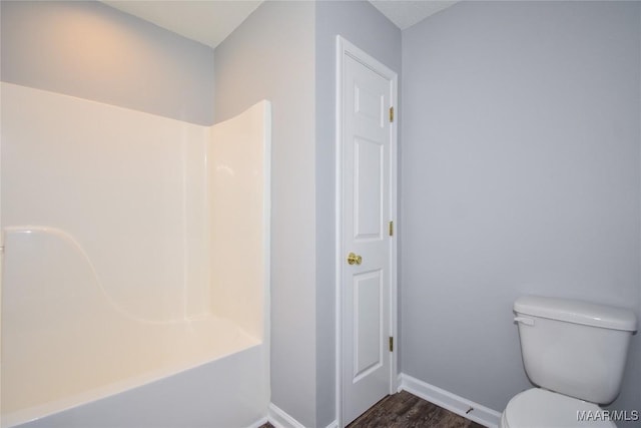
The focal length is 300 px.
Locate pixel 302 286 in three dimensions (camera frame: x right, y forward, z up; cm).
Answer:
(-9, 154, -38)

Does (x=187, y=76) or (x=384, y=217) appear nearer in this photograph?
(x=384, y=217)

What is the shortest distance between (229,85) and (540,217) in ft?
6.90

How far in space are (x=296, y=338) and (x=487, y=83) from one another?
1761 millimetres

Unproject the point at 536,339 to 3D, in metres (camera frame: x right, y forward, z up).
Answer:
(1.00, 1.36, -0.58)

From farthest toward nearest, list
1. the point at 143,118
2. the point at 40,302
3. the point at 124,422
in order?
the point at 143,118, the point at 40,302, the point at 124,422

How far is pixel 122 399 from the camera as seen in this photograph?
125 centimetres

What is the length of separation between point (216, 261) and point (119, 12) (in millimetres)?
1735

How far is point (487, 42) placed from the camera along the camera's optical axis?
1.68 metres

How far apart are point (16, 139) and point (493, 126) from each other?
2554mm

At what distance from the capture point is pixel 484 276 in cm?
169

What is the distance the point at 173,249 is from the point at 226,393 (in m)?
1.01

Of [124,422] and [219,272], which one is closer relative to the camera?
[124,422]

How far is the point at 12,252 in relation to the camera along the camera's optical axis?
151cm

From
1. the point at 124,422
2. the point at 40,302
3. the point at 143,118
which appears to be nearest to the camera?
the point at 124,422

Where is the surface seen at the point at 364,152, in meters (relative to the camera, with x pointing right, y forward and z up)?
(0.26, 1.74, 0.36)

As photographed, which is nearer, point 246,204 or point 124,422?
point 124,422

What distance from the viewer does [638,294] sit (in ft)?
4.17

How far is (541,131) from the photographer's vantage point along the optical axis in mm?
1505

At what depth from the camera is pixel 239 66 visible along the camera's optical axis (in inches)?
79.7

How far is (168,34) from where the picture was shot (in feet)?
6.93

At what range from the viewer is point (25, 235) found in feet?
5.07

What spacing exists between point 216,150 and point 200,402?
154cm
